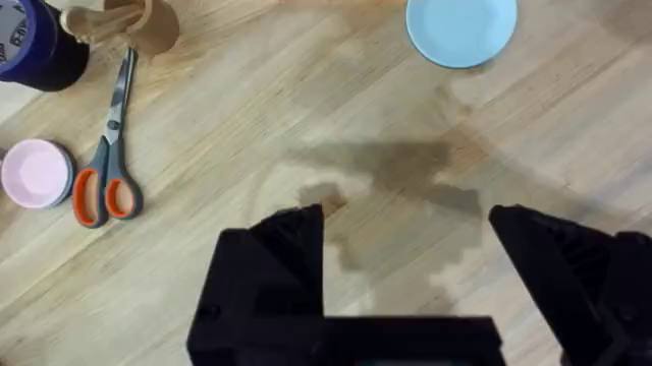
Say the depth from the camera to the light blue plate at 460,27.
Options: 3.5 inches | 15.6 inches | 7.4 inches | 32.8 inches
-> 15.6 inches
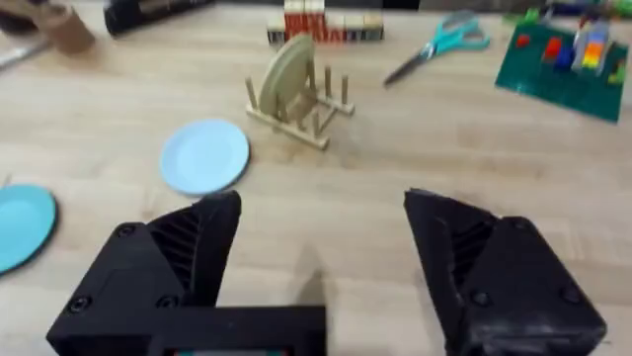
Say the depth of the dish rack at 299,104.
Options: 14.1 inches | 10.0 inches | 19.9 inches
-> 19.9 inches
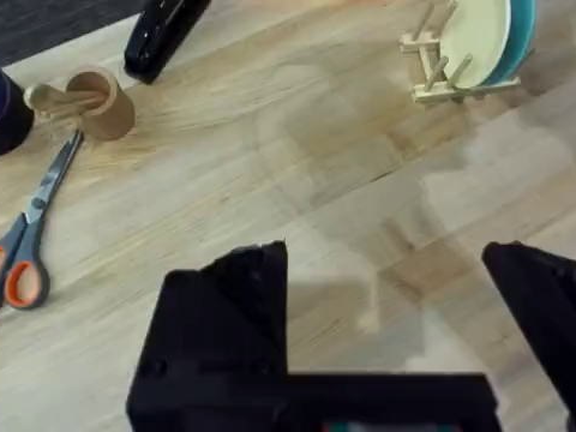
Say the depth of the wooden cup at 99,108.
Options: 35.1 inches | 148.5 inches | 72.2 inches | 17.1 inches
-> 17.1 inches
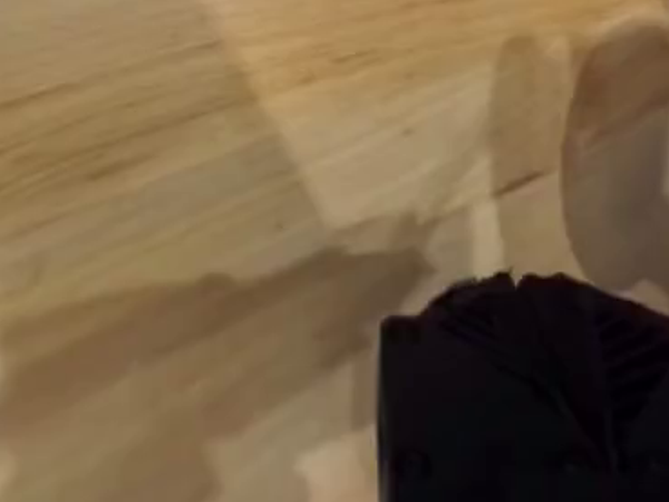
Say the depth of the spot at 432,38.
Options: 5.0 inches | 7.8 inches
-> 7.8 inches
